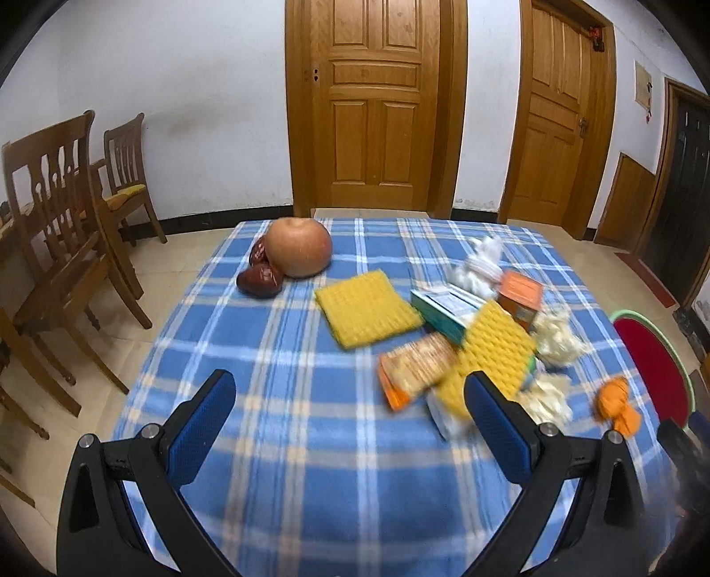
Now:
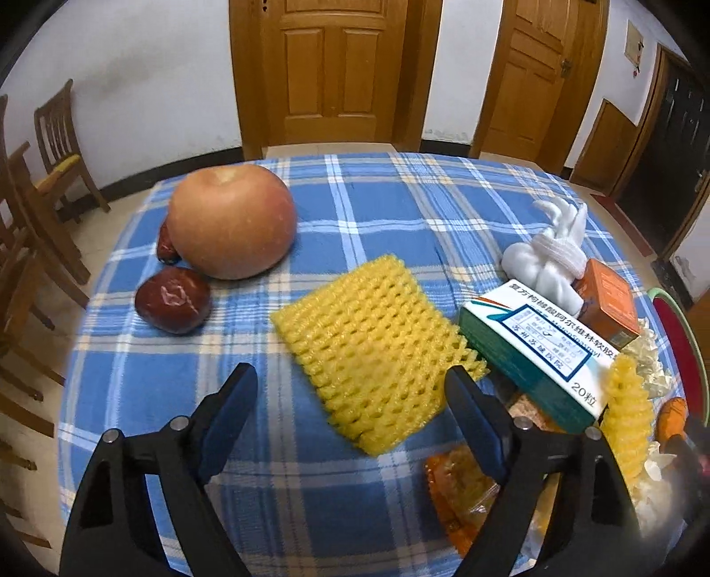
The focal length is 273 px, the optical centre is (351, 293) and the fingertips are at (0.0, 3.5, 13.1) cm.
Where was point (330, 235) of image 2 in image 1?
[350, 262]
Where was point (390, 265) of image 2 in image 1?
[379, 275]
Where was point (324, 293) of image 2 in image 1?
[342, 285]
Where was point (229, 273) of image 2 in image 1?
[295, 272]
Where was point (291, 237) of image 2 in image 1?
[329, 260]
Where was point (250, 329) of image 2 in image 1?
[302, 298]
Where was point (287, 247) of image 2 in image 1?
[326, 264]
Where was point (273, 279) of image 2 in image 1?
[317, 278]
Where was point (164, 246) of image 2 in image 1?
[255, 255]
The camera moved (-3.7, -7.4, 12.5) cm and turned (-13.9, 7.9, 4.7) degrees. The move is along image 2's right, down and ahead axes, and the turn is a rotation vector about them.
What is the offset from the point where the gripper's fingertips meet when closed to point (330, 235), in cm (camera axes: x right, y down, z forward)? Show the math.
In image 1: (350, 262)
Lens distortion: small
Without the rotation = (350, 262) rotated by (13.9, -7.9, -4.7) degrees = (305, 193)
Shift in y = 193 - 235 = -42 px
Pixels from centre = 193 - 293 = -100 px
Depth = (focal length * move down - pixels from centre * move ahead) / shift = (273 * (-7.4) - (-100) * 12.5) / (-42) = (-2020.2 - (-1250)) / (-42) = -770.2 / (-42) = 18.3 cm
Right of the camera = (x - centre x) * depth / focal length = (330 - 351) * 18.3 / 273 = -1.4 cm
Down from the camera = (y - centre y) * depth / focal length = (235 - 293) * 18.3 / 273 = -3.9 cm
Offset = (right, down, depth) - fingertips = (-1.4, -3.9, 18.3) - (0.0, 3.5, 13.1) = (-1.4, -7.4, 5.2) cm
Between the fingers? no
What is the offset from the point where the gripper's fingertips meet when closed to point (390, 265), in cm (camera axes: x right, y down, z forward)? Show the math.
In image 1: (379, 275)
Lens distortion: small
Without the rotation = (379, 275) rotated by (13.9, -7.9, -4.7) degrees = (337, 205)
Shift in y = 205 - 265 = -60 px
Pixels from centre = 205 - 293 = -88 px
Depth = (focal length * move down - pixels from centre * move ahead) / shift = (273 * (-7.4) - (-88) * 12.5) / (-60) = (-2020.2 - (-1100)) / (-60) = -920.2 / (-60) = 15.3 cm
Right of the camera = (x - centre x) * depth / focal length = (390 - 351) * 15.3 / 273 = 2.2 cm
Down from the camera = (y - centre y) * depth / focal length = (265 - 293) * 15.3 / 273 = -1.6 cm
Offset = (right, down, depth) - fingertips = (2.2, -1.6, 15.3) - (0.0, 3.5, 13.1) = (2.2, -5.1, 2.2) cm
Between the fingers? no
